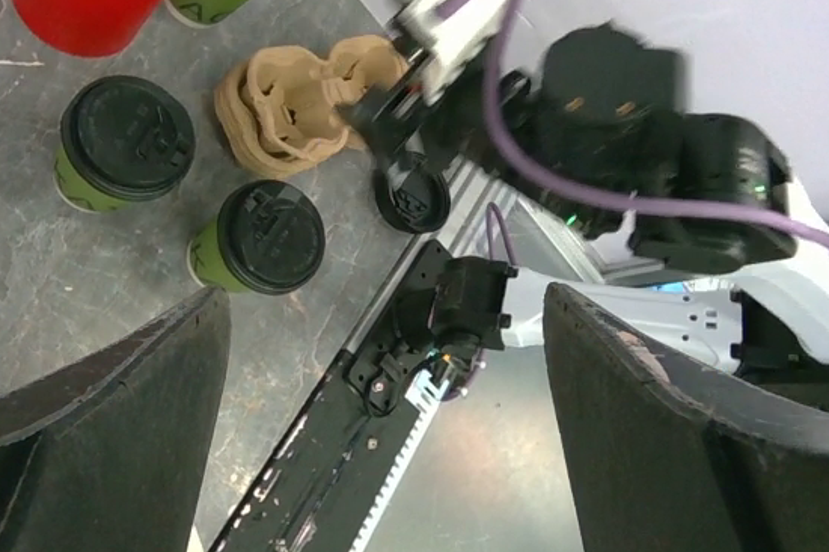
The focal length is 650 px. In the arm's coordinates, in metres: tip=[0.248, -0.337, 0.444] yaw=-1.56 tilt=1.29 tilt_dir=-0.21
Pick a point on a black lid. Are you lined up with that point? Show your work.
Black lid: at (125, 122)
Spot straight below the gripper: (38, 392)
Offset right in the picture ~ 0.008 m
Offset up in the picture ~ 0.173 m
Picture right, in the arm's axes = (cos(yaw), sin(yaw)) = (cos(-1.56), sin(-1.56)) = (0.011, -1.000)
Picture up, in the arm's axes = (-sin(yaw), cos(yaw)) = (1.000, 0.011)
Move = offset right * picture right + offset up * picture up = 0.008 * (0.011, -1.000) + 0.173 * (1.000, 0.011) = (0.173, -0.006) m
New position = tip + move = (0.248, -0.337) + (0.173, -0.006) = (0.421, -0.343) m
Length of the move = sqrt(0.173**2 + (-0.006)**2) = 0.173 m
Lined up (within 0.02 m)? 0.173 >= 0.02, so no
